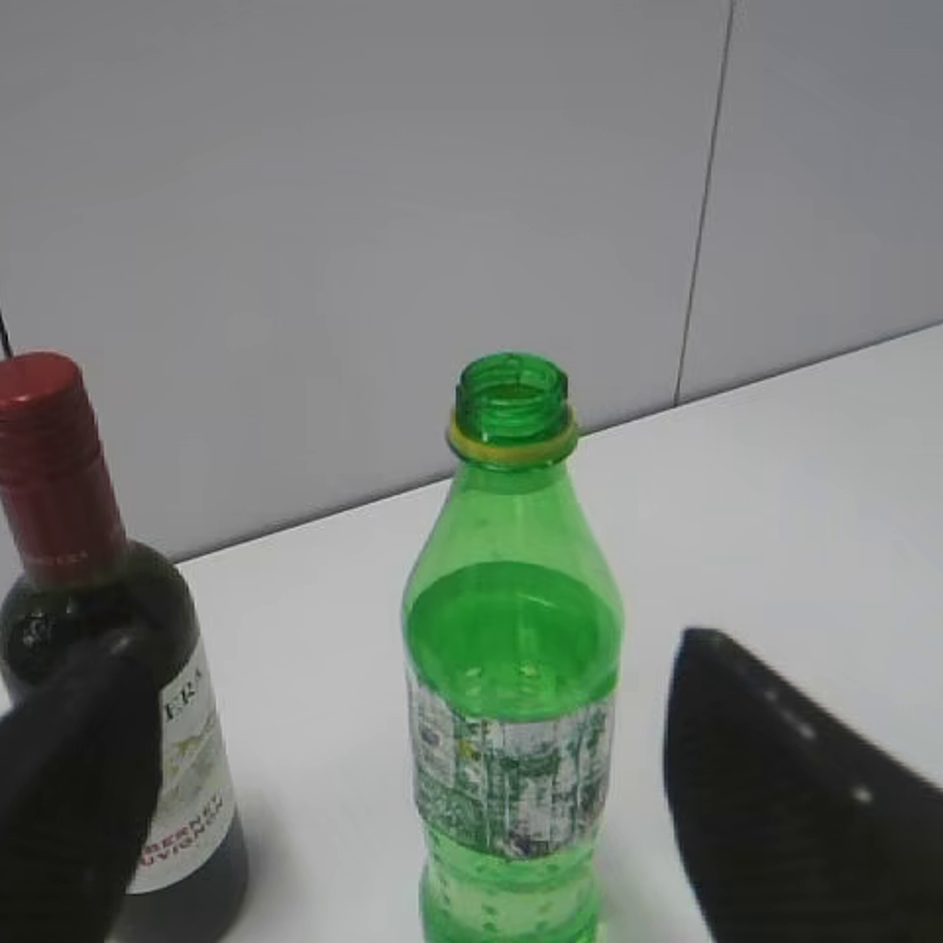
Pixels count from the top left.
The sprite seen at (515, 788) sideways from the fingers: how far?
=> right 3.1 centimetres
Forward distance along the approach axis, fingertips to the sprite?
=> 11.8 centimetres
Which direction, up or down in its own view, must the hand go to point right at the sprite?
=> down
